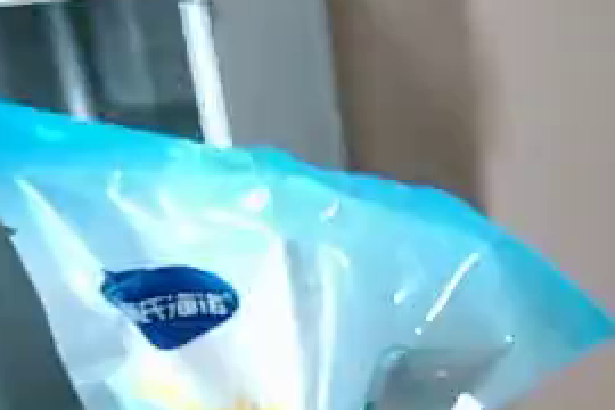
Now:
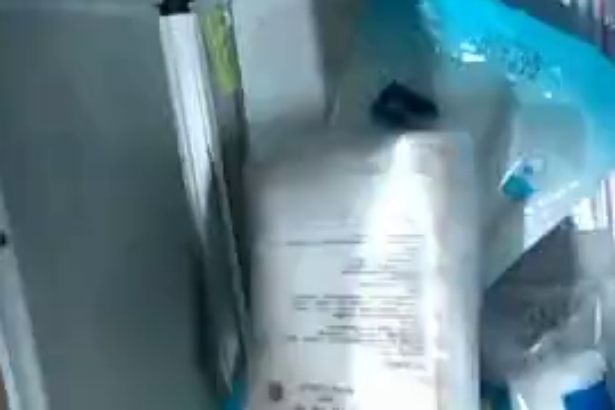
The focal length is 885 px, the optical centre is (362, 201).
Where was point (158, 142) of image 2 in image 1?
[39, 71]
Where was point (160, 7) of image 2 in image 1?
out of view
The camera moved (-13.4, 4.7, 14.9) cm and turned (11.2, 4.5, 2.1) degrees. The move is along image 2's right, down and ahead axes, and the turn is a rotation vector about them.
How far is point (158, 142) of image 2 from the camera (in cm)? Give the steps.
Same point in image 1: (39, 71)
Lens distortion: small
Without the rotation = (39, 71) rotated by (-11.2, -4.5, -2.1) degrees = (-41, 257)
Disparity in x = -41 - 158 = -199 px
Pixels from centre = -41 - 362 = -403 px
Depth = (focal length * move right - pixels from centre * move ahead) / disparity = (885 * (-13.4) - (-403) * 14.9) / (-199) = (-11859 - (-6004.7)) / (-199) = -5854.3 / (-199) = 29.4 cm
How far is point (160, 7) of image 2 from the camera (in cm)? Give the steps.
Same point in image 1: out of view, so can't triangulate
Estimated depth ~ 30.1 cm
